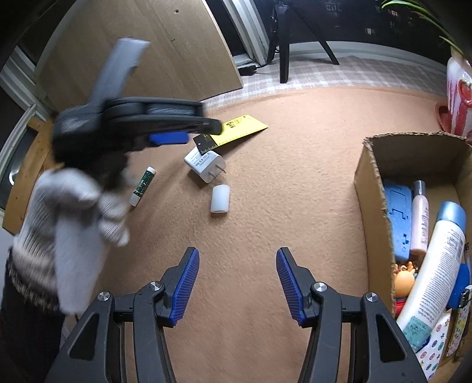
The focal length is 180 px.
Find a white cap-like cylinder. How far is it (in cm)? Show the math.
Position in the image: (220, 197)
Endpoints: (219, 212), (221, 185)
Size in the image = sqrt((221 - 219)^2 + (212 - 185)^2) = 27 px
Physical size: about 3.2 cm
Distance from the camera = focal length * physical size / size in the image = 180 * 3.2 / 27 = 21.3 cm
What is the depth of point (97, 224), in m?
0.117
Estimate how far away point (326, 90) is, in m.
0.227
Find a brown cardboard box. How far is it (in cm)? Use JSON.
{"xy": [386, 160], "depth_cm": 12.4}
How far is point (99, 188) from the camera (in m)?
0.115
